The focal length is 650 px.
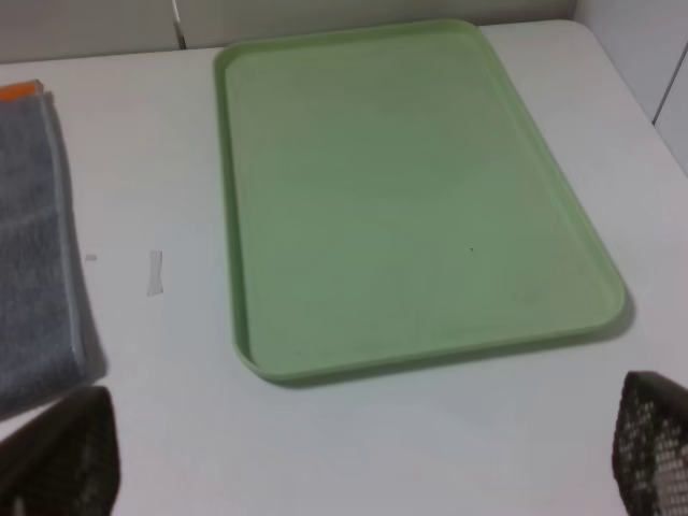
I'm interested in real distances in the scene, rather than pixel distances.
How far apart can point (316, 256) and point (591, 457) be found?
216 mm

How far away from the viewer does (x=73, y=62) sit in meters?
0.60

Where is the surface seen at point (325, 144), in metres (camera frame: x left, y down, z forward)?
(0.018, -0.093, 0.533)

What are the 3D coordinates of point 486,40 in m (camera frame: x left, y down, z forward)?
(-0.128, -0.200, 0.602)

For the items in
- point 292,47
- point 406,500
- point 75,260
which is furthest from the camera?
point 292,47

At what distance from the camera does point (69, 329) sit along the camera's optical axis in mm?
417

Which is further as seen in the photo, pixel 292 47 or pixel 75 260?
pixel 292 47

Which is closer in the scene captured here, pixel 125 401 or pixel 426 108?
pixel 125 401

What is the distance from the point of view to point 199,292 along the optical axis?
449 mm

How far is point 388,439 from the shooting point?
38.3cm

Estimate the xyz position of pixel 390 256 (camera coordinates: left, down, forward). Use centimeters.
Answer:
(-3.1, -0.2, 46.3)

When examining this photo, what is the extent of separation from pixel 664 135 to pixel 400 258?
0.816ft

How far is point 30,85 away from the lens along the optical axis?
57.1cm

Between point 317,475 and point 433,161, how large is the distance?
263 millimetres

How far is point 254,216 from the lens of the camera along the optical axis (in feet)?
1.60

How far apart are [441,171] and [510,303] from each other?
12.9 centimetres

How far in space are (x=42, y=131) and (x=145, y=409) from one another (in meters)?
0.27

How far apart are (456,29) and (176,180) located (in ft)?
0.98

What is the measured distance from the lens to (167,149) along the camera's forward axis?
0.54m

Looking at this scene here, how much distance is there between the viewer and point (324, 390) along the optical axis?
0.40 m

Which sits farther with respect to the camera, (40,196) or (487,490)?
(40,196)

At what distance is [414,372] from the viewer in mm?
410

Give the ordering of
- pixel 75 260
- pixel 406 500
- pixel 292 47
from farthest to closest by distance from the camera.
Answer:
pixel 292 47 > pixel 75 260 > pixel 406 500
